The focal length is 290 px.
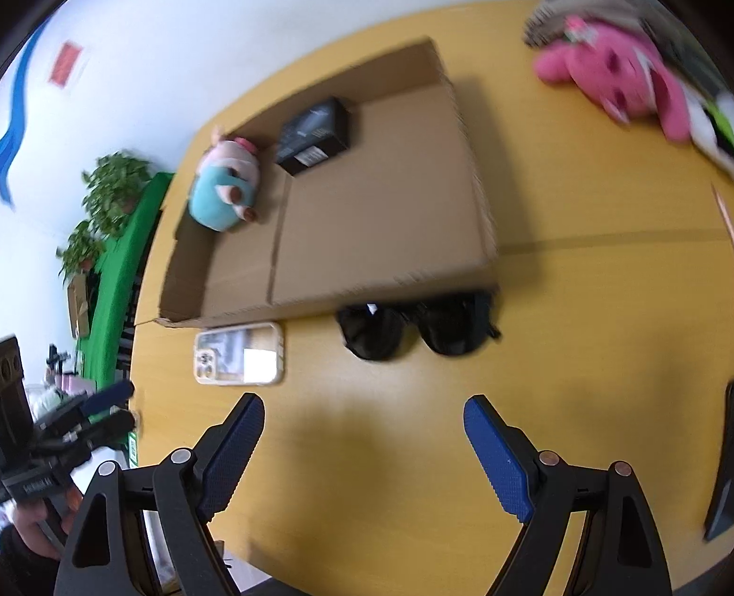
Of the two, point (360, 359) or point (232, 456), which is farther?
point (360, 359)

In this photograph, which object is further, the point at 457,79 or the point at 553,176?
the point at 457,79

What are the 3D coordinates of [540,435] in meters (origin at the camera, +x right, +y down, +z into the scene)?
(0.137, 0.105, 0.178)

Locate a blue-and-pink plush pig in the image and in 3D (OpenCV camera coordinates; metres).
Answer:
(223, 190), at (-0.199, -0.154, 0.350)

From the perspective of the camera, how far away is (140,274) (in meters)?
0.994

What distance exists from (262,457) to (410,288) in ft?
0.850

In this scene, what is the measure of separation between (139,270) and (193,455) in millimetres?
1282

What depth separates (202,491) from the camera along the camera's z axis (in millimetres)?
57

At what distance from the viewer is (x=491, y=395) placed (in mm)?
208

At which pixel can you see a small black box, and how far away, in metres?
[315,136], 0.337 metres

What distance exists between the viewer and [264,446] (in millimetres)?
293

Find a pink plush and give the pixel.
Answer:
(617, 81)

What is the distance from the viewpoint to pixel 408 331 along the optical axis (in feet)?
0.844

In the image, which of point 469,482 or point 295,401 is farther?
point 295,401

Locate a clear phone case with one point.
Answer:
[240,353]

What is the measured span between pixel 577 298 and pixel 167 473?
27.6 centimetres

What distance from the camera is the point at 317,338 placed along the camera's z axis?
0.988 ft

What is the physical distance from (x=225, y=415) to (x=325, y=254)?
0.253 meters

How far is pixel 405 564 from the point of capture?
7.19 inches

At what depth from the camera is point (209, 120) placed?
83.1cm

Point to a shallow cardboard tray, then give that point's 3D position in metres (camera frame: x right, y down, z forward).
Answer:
[391, 190], at (0.027, -0.120, 0.306)

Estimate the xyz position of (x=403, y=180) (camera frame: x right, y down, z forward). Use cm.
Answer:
(4.1, -13.2, 30.3)
